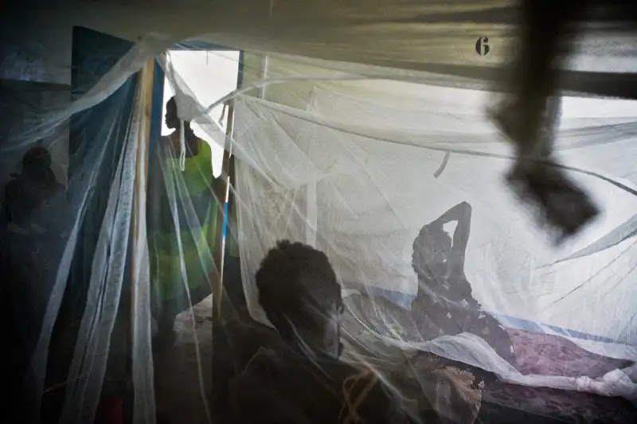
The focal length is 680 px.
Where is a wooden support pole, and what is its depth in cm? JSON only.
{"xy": [141, 181], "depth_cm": 382.5}
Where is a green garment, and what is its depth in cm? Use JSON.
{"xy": [189, 232], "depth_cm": 385.0}
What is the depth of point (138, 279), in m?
3.848
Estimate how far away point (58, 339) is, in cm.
399.6
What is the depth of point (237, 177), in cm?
379.9
